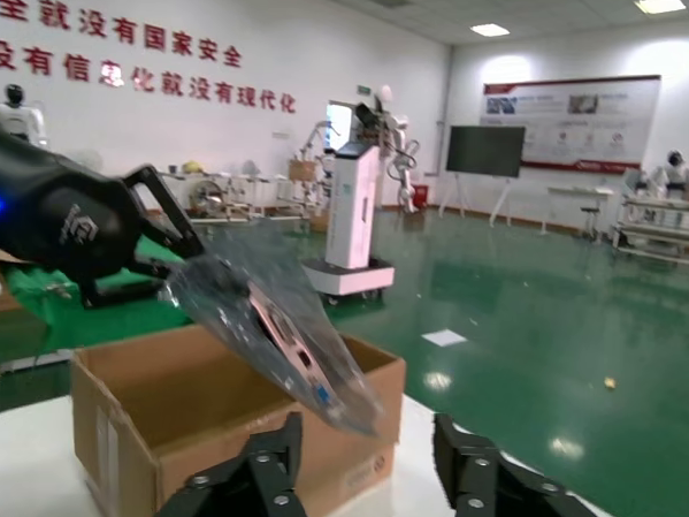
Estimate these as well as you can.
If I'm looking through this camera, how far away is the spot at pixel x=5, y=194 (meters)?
0.27

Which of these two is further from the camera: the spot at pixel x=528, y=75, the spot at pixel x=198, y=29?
spot at pixel x=528, y=75

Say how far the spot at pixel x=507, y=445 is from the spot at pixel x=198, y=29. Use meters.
6.66

